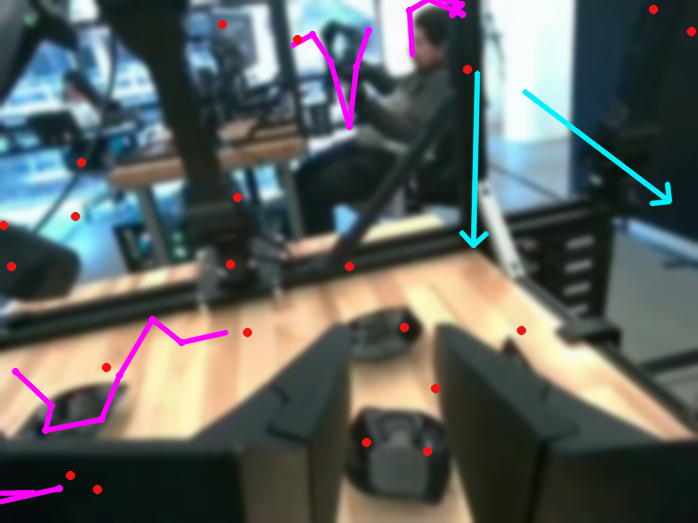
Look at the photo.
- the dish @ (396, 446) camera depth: 368 mm
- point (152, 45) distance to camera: 490 mm
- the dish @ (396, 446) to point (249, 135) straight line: 1995 mm
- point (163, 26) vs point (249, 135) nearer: Point (163, 26)
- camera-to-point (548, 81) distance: 3756 mm
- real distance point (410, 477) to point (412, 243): 444 mm
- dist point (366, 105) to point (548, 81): 2385 mm
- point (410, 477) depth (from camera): 346 mm
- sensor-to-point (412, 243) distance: 744 mm
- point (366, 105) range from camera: 2086 mm
